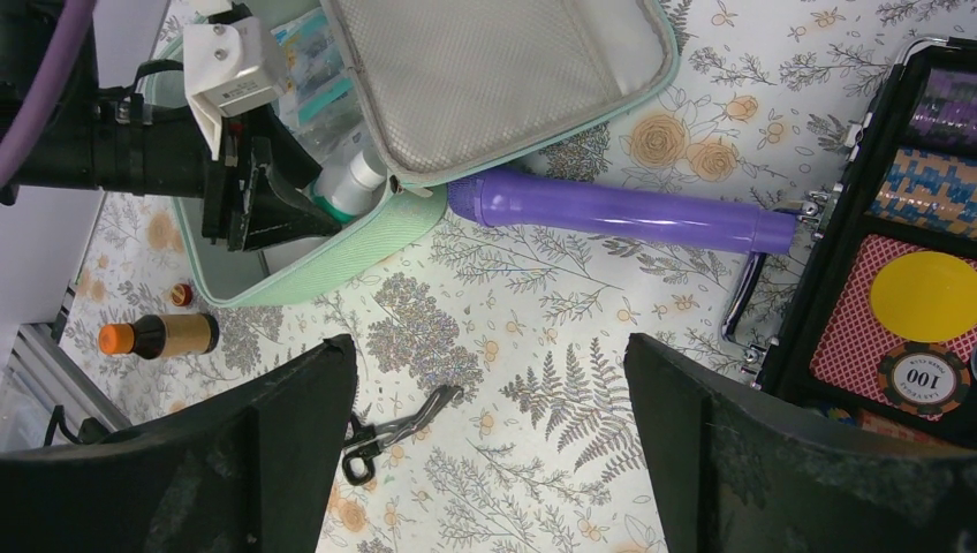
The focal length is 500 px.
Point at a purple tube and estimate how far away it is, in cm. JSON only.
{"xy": [500, 196], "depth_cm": 35.6}
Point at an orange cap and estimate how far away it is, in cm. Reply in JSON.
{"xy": [116, 336], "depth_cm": 45.3}
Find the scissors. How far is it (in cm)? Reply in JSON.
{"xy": [375, 437], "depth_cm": 44.7}
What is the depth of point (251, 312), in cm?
51.8
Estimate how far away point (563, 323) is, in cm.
38.1
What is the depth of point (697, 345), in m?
0.342
